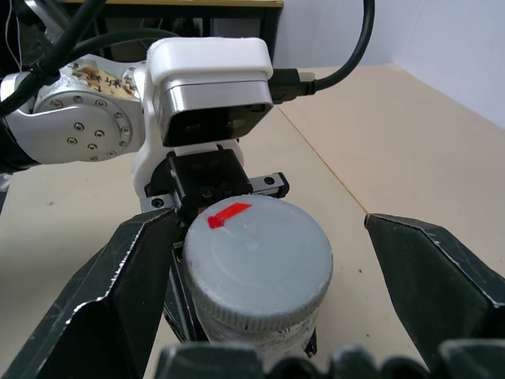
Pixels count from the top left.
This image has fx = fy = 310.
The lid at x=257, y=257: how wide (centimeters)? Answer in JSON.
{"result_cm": 4.4}
